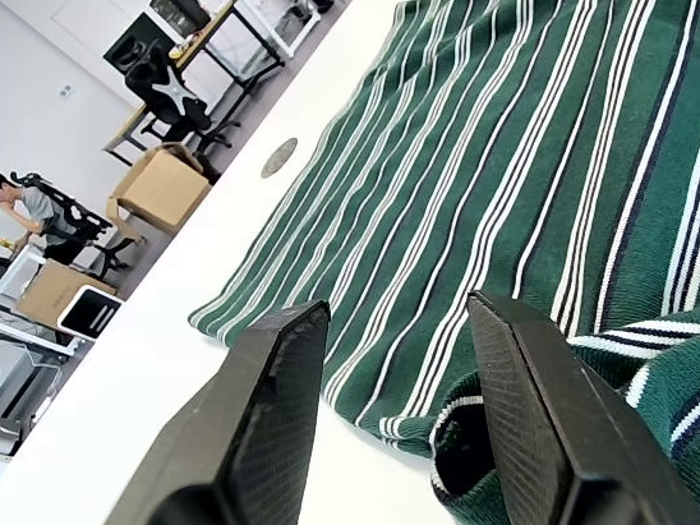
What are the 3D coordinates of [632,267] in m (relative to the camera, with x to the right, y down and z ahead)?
(0.092, 0.002, 0.121)

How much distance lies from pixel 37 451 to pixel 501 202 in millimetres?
513

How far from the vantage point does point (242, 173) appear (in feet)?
1.694

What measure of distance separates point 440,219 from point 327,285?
0.085 m

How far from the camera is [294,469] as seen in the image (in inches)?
2.78

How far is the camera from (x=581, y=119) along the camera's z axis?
0.182 metres

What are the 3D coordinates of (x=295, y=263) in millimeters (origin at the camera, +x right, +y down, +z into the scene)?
(-42, 1, 302)

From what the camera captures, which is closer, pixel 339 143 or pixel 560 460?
pixel 560 460

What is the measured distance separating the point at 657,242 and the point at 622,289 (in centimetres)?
2.0

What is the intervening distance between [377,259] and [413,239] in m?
0.026

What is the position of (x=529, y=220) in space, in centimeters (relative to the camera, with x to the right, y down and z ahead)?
(7.9, -1.8, 16.7)

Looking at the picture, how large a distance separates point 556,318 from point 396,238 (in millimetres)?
114

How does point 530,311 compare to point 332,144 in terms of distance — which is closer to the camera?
point 530,311

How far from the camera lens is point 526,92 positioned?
227mm

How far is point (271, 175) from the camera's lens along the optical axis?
1.475 ft

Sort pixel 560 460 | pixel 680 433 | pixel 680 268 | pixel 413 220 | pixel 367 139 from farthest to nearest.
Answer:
pixel 367 139 → pixel 413 220 → pixel 680 268 → pixel 680 433 → pixel 560 460

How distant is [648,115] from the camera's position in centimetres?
15.1

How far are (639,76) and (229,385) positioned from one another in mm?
207

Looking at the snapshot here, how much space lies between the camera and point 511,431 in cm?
6.6

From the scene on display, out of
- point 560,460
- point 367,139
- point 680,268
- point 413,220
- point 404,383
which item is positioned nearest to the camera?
point 560,460

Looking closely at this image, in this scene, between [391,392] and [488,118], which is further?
[488,118]

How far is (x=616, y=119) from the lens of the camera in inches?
6.42

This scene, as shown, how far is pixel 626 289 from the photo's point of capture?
118 millimetres
